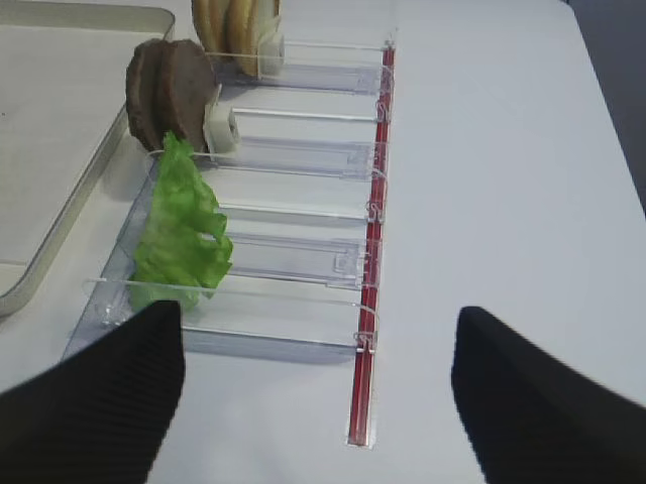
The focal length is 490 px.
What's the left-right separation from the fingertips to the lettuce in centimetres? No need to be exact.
Left by 8 cm.

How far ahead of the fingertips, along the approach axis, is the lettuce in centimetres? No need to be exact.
17 cm.

